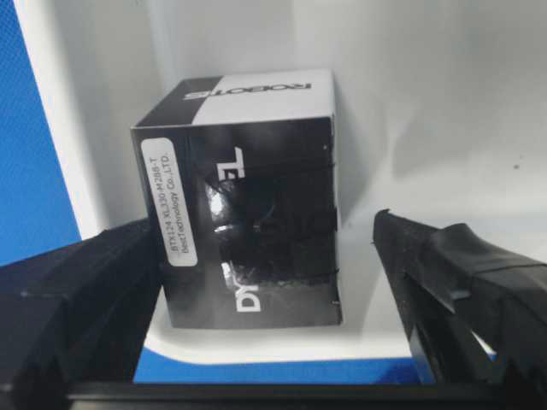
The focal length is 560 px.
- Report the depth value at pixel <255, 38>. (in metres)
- 0.170 m
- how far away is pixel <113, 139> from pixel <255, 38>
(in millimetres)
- 53 mm
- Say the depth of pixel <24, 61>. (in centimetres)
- 18.1 cm
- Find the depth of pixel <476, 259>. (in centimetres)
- 10.7 cm
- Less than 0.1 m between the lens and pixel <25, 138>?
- nope
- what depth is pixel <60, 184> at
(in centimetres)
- 19.9 cm
